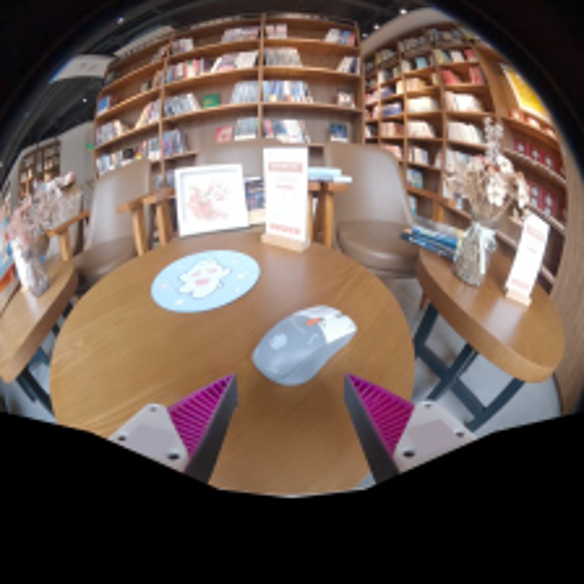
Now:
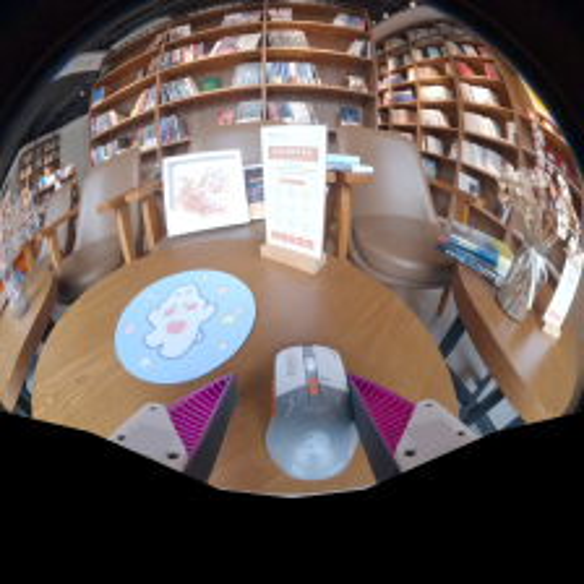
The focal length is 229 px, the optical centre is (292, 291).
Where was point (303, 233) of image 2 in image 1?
[293, 223]
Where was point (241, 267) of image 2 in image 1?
[247, 248]
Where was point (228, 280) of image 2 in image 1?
[238, 255]
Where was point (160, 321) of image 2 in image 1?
[189, 279]
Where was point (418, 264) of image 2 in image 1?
[391, 255]
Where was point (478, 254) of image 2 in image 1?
[439, 240]
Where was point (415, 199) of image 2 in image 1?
[395, 205]
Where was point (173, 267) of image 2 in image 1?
[194, 249]
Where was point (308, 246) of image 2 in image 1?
[296, 232]
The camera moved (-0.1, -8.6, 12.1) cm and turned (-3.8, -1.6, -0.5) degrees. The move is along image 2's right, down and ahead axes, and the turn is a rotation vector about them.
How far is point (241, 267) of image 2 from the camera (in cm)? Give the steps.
Match in image 1: (247, 248)
Lens distortion: small
Without the rotation = (247, 248) rotated by (3.8, 1.6, 0.5) degrees = (253, 232)
Shift in y = 232 - 267 = -35 px
Pixels from centre = 232 - 291 = -59 px
Depth = (focal length * move down - pixels from centre * move ahead) / shift = (229 * (-8.6) - (-59) * 12.1) / (-35) = (-1969.4 - (-713.9)) / (-35) = -1255.5 / (-35) = 35.9 cm
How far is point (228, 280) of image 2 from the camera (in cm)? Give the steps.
Match in image 1: (238, 255)
Lens distortion: small
Without the rotation = (238, 255) rotated by (3.8, 1.6, 0.5) degrees = (244, 239)
Shift in y = 239 - 280 = -41 px
Pixels from centre = 239 - 291 = -52 px
Depth = (focal length * move down - pixels from centre * move ahead) / shift = (229 * (-8.6) - (-52) * 12.1) / (-41) = (-1969.4 - (-629.2)) / (-41) = -1340.2 / (-41) = 32.7 cm
